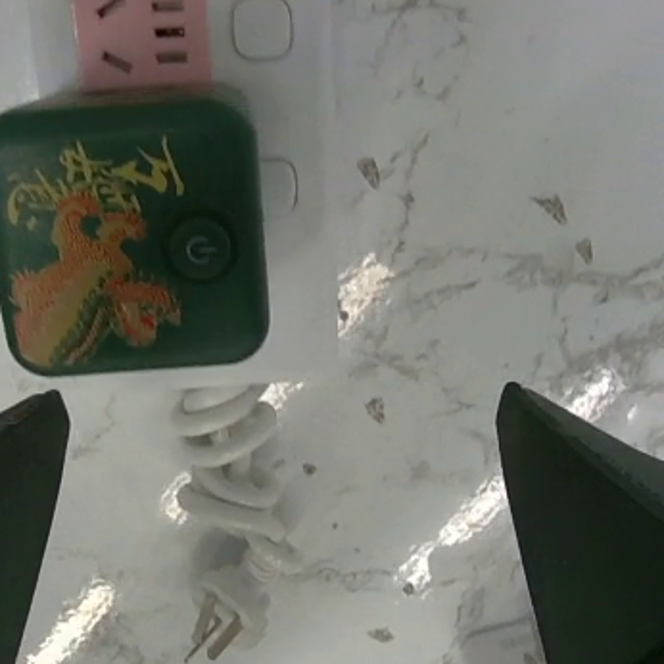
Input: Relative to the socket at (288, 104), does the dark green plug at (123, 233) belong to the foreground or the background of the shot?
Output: The foreground.
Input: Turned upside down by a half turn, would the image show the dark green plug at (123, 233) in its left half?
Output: No.
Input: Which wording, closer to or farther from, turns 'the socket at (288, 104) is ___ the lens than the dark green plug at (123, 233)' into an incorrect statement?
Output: Closer to.
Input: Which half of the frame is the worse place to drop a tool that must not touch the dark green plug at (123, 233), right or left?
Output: Left.
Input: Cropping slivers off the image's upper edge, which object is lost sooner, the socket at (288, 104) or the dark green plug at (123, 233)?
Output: The socket.
